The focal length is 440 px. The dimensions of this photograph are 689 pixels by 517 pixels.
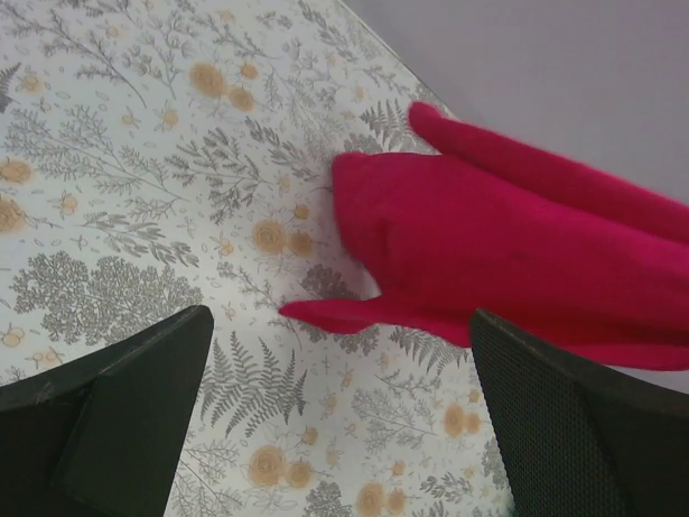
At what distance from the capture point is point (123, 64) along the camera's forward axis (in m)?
0.42

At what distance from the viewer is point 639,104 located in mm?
651

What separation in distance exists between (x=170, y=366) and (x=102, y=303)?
0.31 metres

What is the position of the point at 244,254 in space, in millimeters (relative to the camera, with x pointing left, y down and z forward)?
(105, -5, 464)

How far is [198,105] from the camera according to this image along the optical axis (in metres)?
0.46

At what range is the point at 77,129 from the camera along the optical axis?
38.7cm

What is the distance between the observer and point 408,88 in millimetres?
673

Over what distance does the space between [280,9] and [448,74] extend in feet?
0.94

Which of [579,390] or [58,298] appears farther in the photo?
[58,298]

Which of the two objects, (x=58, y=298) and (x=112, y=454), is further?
(x=58, y=298)

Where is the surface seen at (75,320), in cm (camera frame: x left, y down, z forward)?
(22.5, 5.2, 36.1)

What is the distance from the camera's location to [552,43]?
60.7 centimetres

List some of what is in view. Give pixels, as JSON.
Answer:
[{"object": "red t-shirt", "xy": [518, 265]}]

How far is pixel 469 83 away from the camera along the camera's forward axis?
70.0 cm

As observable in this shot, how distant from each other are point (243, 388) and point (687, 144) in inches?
29.63

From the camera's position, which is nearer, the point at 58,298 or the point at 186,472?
the point at 58,298

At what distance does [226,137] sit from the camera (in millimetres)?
474

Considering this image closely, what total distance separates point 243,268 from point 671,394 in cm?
41.6
